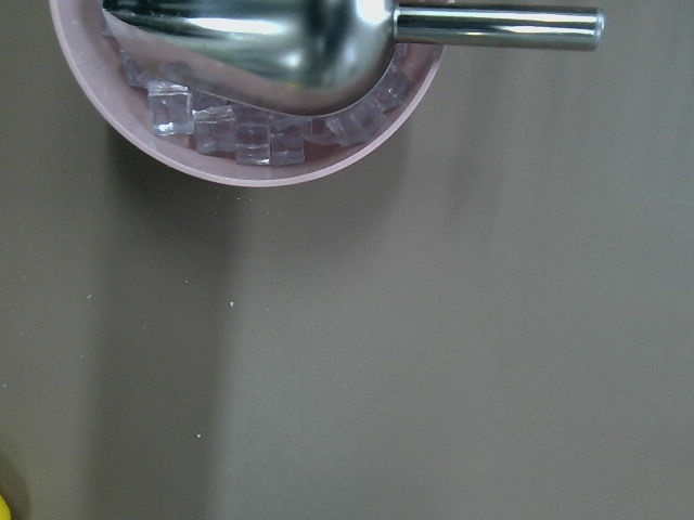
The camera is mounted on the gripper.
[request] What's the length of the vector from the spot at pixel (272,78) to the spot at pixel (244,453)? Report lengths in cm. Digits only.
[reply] 26
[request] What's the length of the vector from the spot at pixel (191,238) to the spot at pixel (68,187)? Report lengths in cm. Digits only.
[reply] 9
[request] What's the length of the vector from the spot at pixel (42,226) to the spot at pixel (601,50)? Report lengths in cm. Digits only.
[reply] 41
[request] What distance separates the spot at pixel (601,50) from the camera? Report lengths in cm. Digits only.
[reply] 35
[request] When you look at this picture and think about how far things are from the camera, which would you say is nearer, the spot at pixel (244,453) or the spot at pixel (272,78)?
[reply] spot at pixel (272,78)
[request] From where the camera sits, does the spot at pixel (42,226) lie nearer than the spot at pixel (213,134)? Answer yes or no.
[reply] No
